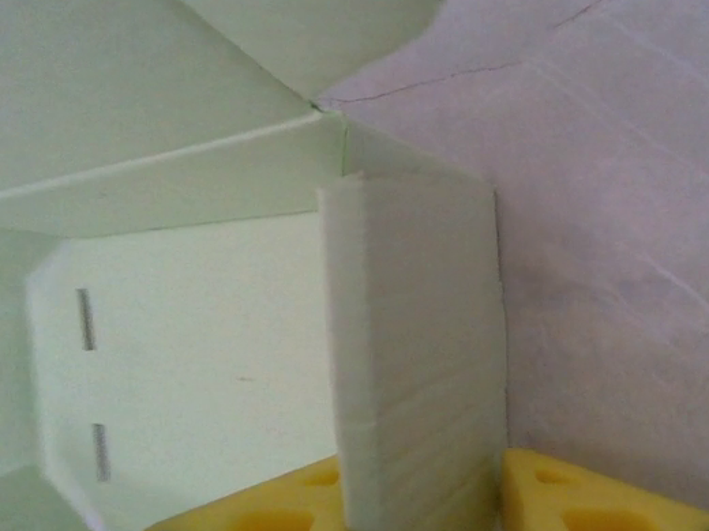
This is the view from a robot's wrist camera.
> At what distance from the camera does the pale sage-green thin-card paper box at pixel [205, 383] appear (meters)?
That's 0.141 m.
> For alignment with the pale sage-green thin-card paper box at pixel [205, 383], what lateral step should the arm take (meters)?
Something like 0.061 m to the left.
